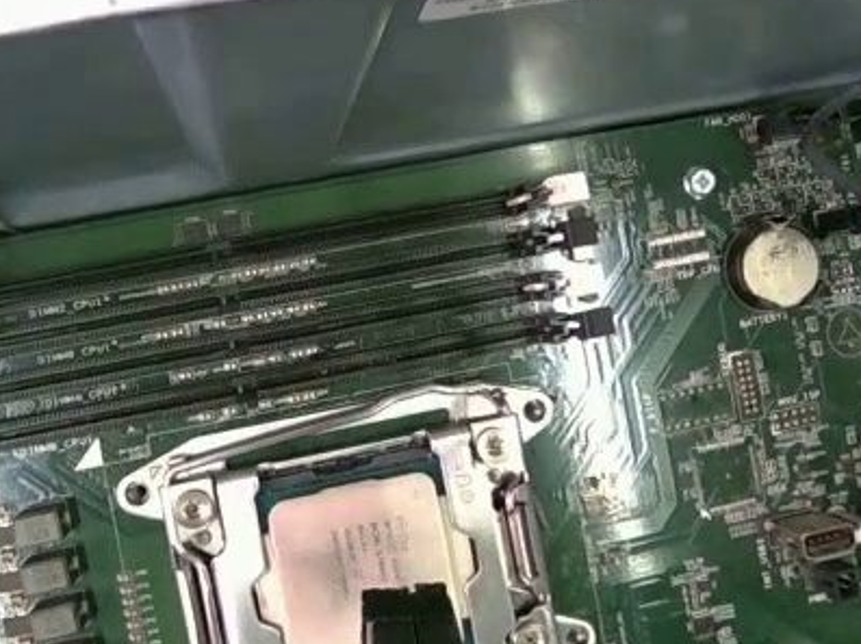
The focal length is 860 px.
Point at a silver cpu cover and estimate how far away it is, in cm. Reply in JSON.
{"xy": [283, 538], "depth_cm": 19.1}
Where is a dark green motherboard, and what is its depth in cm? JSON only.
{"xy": [716, 367], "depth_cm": 21.1}
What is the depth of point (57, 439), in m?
0.193
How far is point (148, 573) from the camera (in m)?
0.195
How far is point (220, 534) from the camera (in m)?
0.194
